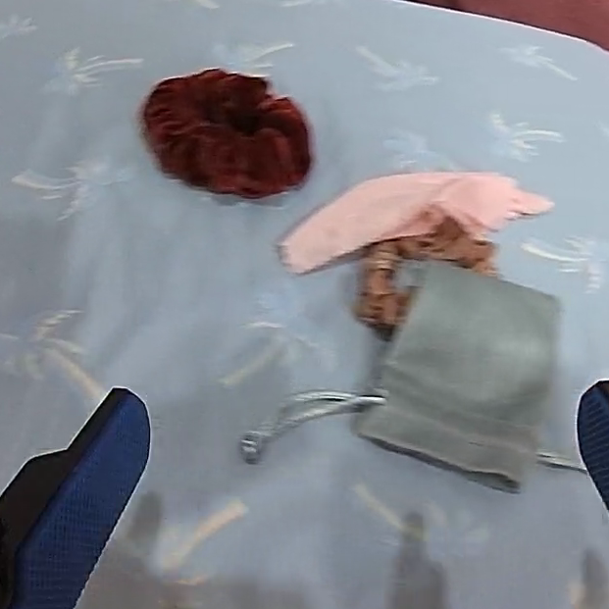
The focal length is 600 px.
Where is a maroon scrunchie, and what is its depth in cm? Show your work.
Location: (217, 130)
Edges: (142, 116), (310, 149)
Span in pixels = √((310 − 142)² + (149 − 116)²) = 171 px
Actual span ≈ 8.2 cm
Depth = focal length × actual span / span in pixels = 600 × 8.2 / 171 = 28.8 cm
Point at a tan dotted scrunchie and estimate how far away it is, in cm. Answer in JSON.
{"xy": [380, 298], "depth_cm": 24.2}
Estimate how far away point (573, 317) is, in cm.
27.7
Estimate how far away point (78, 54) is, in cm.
31.3
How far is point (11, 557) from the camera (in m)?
0.06
